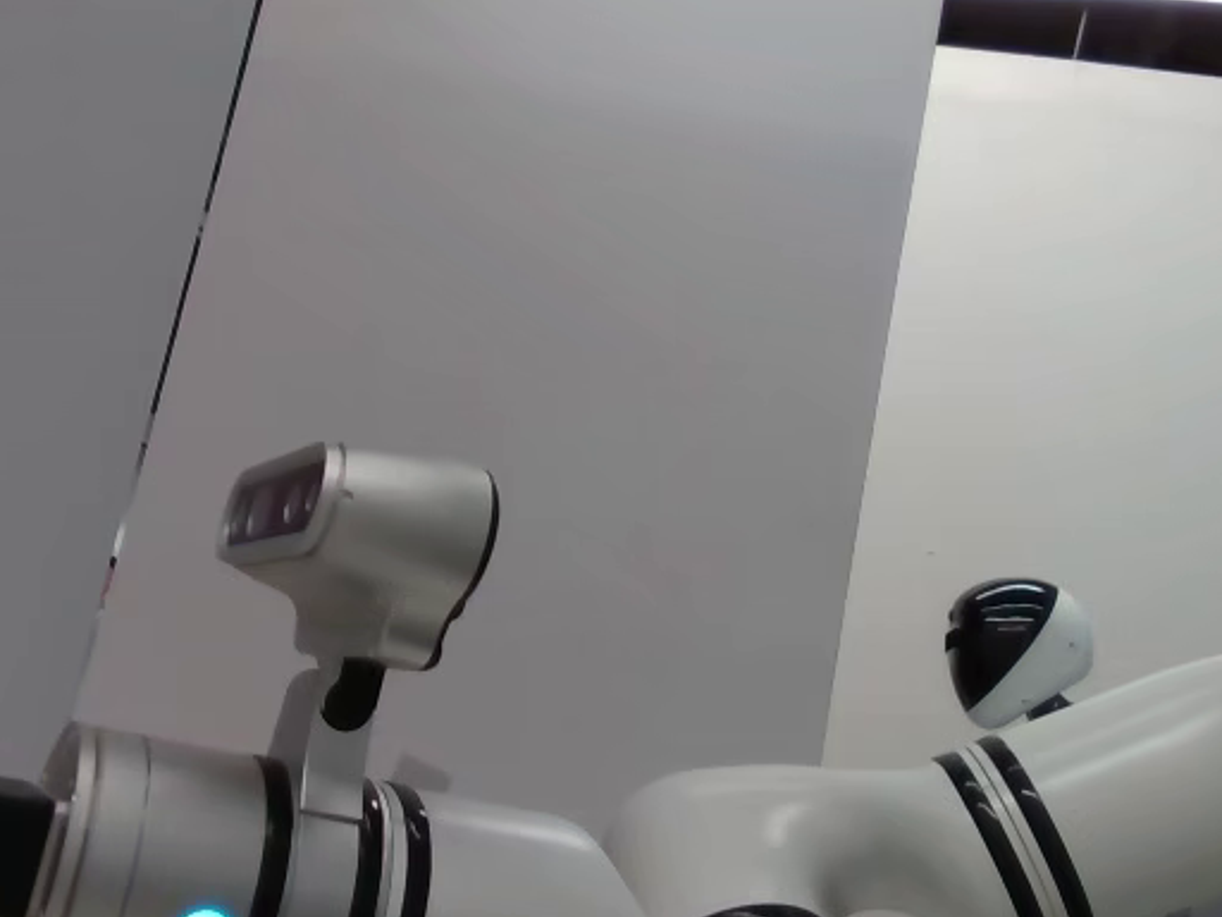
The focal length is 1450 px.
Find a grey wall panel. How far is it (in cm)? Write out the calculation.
Pixel: (583, 251)
Edge pixels: (197, 268), (878, 377)
Size in pixels = √((878 − 197)² + (377 − 268)²) = 690 px
Physical size ≈ 39.5 cm
Distance from the camera = focal length × physical size / size in pixels = 1450 × 39.5 / 690 = 83.0 cm
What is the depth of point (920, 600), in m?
2.72
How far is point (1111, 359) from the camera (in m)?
2.79
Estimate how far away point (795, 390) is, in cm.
79.8
